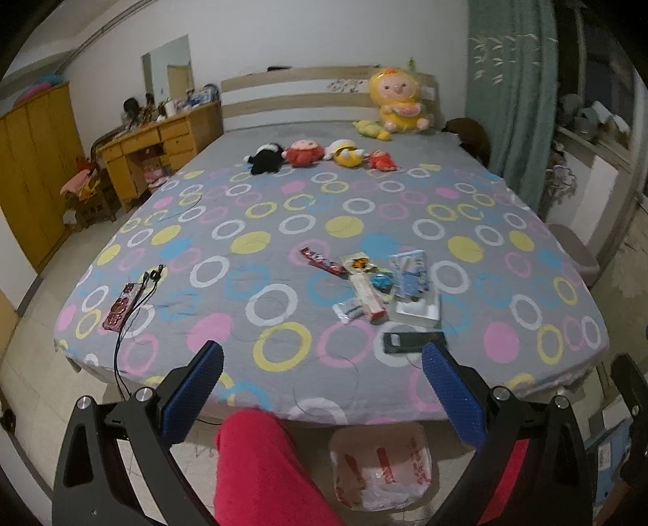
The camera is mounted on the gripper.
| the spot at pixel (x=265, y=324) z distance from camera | 46.9 centimeters |
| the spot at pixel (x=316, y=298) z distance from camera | 51.4 centimeters |
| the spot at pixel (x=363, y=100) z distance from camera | 159.0 centimeters |
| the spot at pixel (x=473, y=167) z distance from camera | 105.4 centimeters |
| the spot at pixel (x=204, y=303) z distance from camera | 51.1 centimeters |
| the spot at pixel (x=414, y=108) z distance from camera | 134.6 centimeters |
